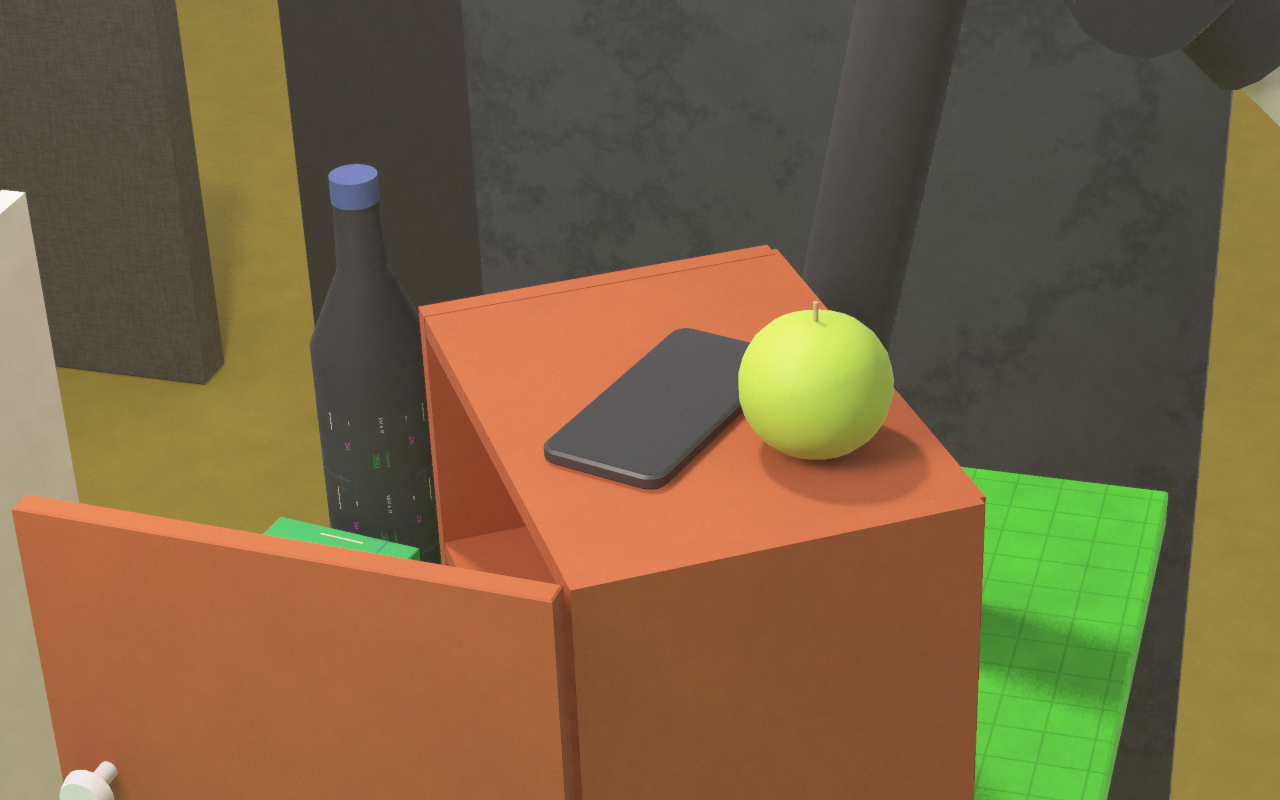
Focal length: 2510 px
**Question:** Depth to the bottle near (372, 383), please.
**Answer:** 1.56m

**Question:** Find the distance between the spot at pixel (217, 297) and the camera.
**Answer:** 3.69m

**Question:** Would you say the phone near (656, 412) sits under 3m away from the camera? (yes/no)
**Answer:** yes

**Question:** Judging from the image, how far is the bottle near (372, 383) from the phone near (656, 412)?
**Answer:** 0.36m

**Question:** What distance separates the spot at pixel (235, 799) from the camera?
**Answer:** 1.25m

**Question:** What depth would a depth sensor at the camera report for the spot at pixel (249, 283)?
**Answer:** 3.73m

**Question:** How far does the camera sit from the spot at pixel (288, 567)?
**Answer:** 1.16m

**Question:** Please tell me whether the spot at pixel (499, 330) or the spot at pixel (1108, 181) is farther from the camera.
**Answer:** the spot at pixel (1108, 181)

